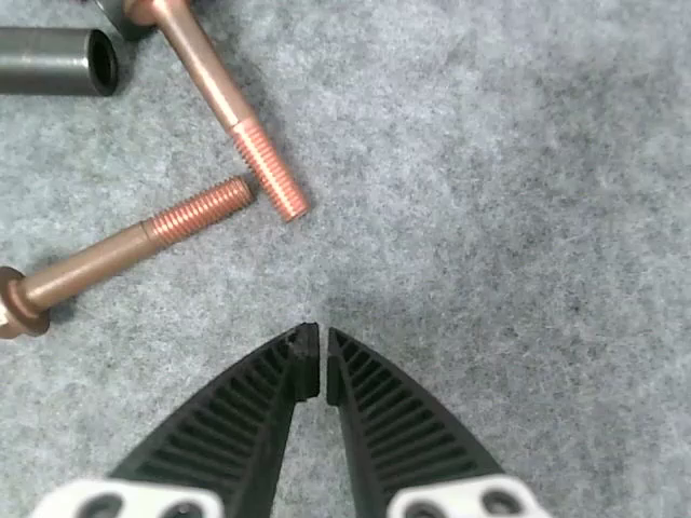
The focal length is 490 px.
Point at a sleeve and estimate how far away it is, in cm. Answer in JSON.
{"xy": [54, 63], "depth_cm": 13.0}
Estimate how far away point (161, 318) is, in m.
0.139
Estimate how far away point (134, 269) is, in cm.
14.0
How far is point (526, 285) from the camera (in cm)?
14.2
